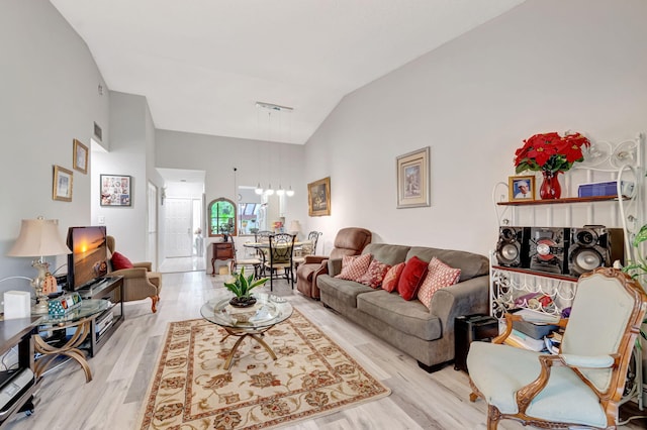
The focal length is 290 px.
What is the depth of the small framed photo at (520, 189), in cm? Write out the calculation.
Endpoints: (508, 188), (535, 188)
True size: about 22.8 cm
Size in the image = 535 - 508 = 27 px
Depth = focal length * true size / size in the image = 290 * 22.8 / 27 = 244.9 cm
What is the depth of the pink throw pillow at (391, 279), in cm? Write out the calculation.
Endpoints: (400, 262), (390, 292)
True size: about 36.6 cm
Size in the image = sqrt((400 - 390)^2 + (292 - 262)^2) = 32 px
Depth = focal length * true size / size in the image = 290 * 36.6 / 32 = 331.7 cm
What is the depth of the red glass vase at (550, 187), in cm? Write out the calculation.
Endpoints: (550, 172), (550, 199)
True size: about 21.5 cm
Size in the image = 199 - 172 = 27 px
Depth = focal length * true size / size in the image = 290 * 21.5 / 27 = 230.9 cm
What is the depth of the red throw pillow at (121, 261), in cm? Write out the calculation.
Endpoints: (111, 264), (132, 264)
True size: about 30.6 cm
Size in the image = 132 - 111 = 21 px
Depth = focal length * true size / size in the image = 290 * 30.6 / 21 = 422.6 cm
